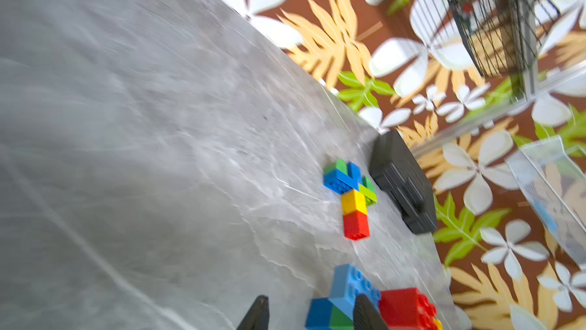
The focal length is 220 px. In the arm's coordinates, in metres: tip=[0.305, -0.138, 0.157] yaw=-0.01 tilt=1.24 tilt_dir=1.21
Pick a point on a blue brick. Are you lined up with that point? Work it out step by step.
Blue brick: at (350, 284)
Spot straight below the gripper: (186, 329)
Offset right in the picture ≈ 0.096 m
Offset up in the picture ≈ 0.031 m
Picture right, in the arm's axes = (cos(yaw), sin(yaw)) = (cos(-0.01), sin(-0.01)) = (1.000, -0.010)
Picture up, in the arm's axes = (-sin(yaw), cos(yaw)) = (0.010, 1.000)
Move = offset right × picture right + offset up × picture up = 0.096 × (1.000, -0.010) + 0.031 × (0.010, 1.000) = (0.096, 0.030) m
Target = tip + move = (0.305, -0.138) + (0.096, 0.030) = (0.401, -0.108) m
Distance to move = √(0.096² + 0.030²) = 0.101 m
Lined up (within 0.02 m)? 0.101 ≥ 0.02, so no
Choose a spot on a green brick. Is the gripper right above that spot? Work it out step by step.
Green brick: at (341, 323)
Spot straight below the gripper: (186, 329)
Offset right in the picture ≈ 0.136 m
Offset up in the picture ≈ 0.008 m
Picture right, in the arm's axes = (cos(yaw), sin(yaw)) = (cos(-0.01), sin(-0.01)) = (1.000, -0.010)
Picture up, in the arm's axes = (-sin(yaw), cos(yaw)) = (0.010, 1.000)
Move = offset right × picture right + offset up × picture up = 0.136 × (1.000, -0.010) + 0.008 × (0.010, 1.000) = (0.136, 0.007) m
Target = tip + move = (0.305, -0.138) + (0.136, 0.007) = (0.441, -0.131) m
Distance to move = √(0.136² + 0.007²) = 0.136 m
Lined up (within 0.02 m)? 0.136 ≥ 0.02, so no
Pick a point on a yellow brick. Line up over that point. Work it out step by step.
Yellow brick: at (352, 199)
Spot straight below the gripper: (186, 329)
Offset right in the picture ≈ 0.214 m
Offset up in the picture ≈ 0.195 m
Picture right, in the arm's axes = (cos(yaw), sin(yaw)) = (cos(-0.01), sin(-0.01)) = (1.000, -0.010)
Picture up, in the arm's axes = (-sin(yaw), cos(yaw)) = (0.010, 1.000)
Move = offset right × picture right + offset up × picture up = 0.214 × (1.000, -0.010) + 0.195 × (0.010, 1.000) = (0.216, 0.193) m
Target = tip + move = (0.305, -0.138) + (0.216, 0.193) = (0.521, 0.055) m
Distance to move = √(0.216² + 0.193²) = 0.290 m
Lined up before moving (within 0.02 m)? 0.290 ≥ 0.02, so no
